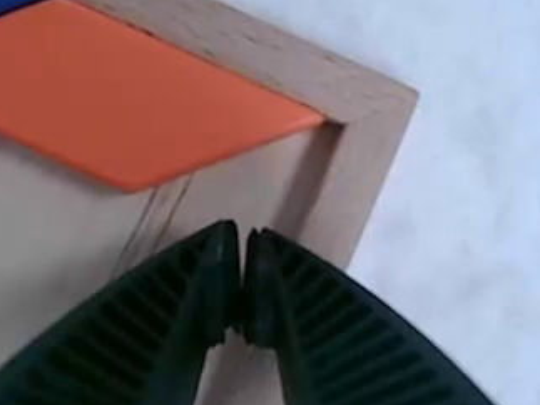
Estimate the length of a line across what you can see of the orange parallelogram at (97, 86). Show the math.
Physical size ≈ 2.4 cm
Edge pixels: (64, 162), (125, 26)
Apparent size = √((125 - 64)² + (162 - 26)²) = 149 px
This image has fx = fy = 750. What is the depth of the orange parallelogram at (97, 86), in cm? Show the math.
Depth = focal length · physical size / apparent size = 750 · 2.4 / 149 = 12.1 cm
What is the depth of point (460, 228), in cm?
13.1
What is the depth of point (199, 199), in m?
0.128
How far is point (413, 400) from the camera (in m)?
0.086
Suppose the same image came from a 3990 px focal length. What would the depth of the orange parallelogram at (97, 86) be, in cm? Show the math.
Depth = focal length · physical size / apparent size = 3990 · 2.4 / 149 = 64.3 cm
